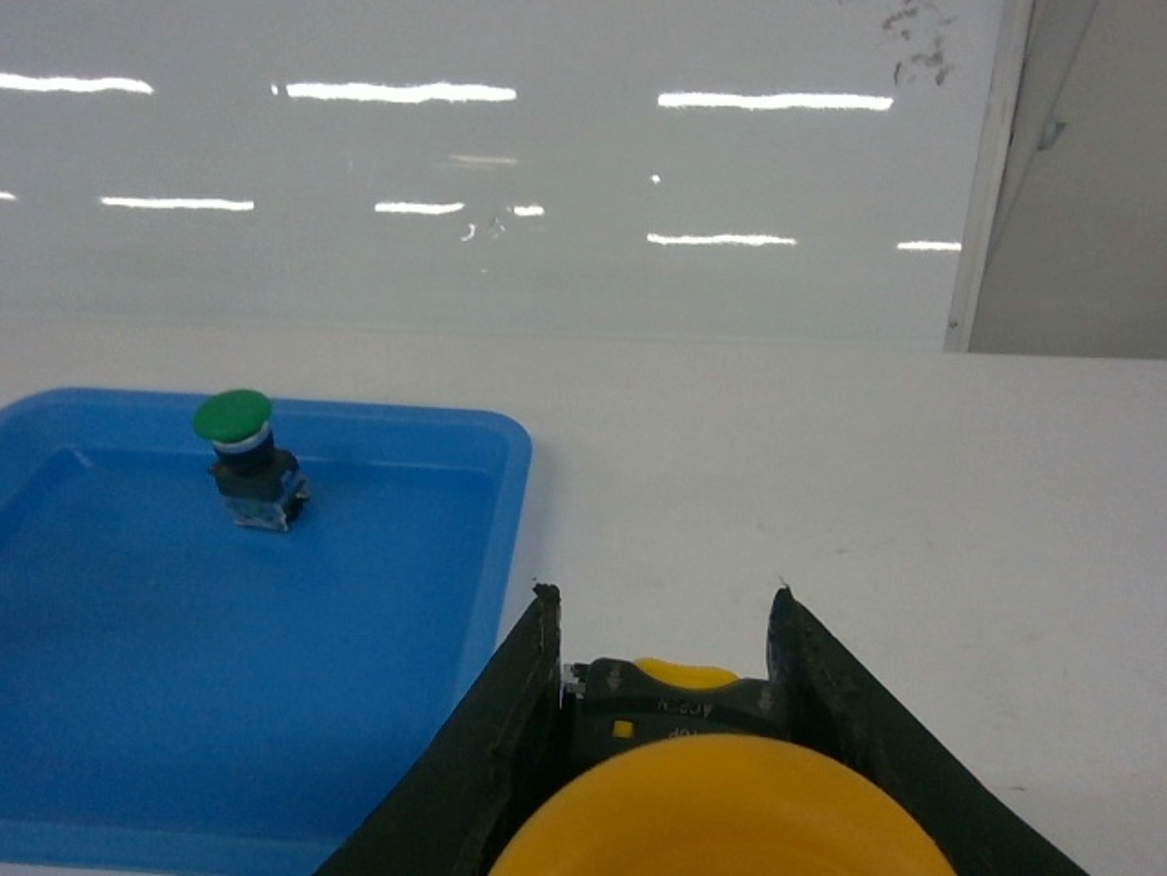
Please work out how wide the green button at (232, 415) is.
A. 5.4 cm B. 3.8 cm
Answer:
B
What depth does the camera see the green button at (232, 415) at?
A. 37.1 cm B. 18.8 cm
Answer:
A
